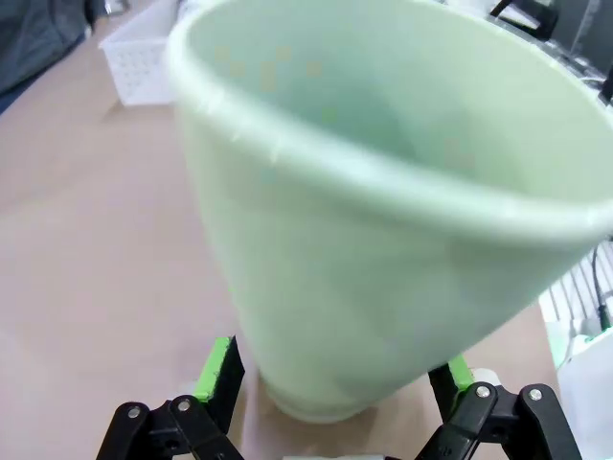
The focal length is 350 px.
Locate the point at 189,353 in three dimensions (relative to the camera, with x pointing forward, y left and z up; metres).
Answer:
(0.172, 0.063, -0.063)

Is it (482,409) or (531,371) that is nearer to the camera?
(482,409)

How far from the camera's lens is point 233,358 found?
127 mm

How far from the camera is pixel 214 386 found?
104mm

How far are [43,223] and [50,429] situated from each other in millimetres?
156

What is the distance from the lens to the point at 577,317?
0.343 meters

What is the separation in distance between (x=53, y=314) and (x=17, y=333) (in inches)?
1.24

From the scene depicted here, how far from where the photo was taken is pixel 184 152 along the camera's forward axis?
0.896 feet

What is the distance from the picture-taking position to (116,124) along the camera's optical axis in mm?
296

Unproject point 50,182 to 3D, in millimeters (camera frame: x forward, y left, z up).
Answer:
(241, 222, 46)

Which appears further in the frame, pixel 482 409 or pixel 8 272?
pixel 8 272

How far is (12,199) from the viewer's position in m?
0.225

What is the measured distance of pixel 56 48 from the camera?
41.4 centimetres

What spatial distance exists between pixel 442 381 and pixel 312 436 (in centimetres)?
7.7

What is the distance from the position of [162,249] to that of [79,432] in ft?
0.412

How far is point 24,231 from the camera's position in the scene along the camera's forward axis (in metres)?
0.207

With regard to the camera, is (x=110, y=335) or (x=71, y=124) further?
(x=71, y=124)

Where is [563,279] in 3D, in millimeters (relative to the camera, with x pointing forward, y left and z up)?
(380, -351, -60)

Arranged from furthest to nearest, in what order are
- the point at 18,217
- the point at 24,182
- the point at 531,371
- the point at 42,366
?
1. the point at 24,182
2. the point at 18,217
3. the point at 531,371
4. the point at 42,366

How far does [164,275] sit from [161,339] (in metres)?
0.043

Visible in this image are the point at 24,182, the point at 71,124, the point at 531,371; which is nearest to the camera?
the point at 531,371

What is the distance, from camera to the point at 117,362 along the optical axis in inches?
6.38

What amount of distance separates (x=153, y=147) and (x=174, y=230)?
0.101 meters
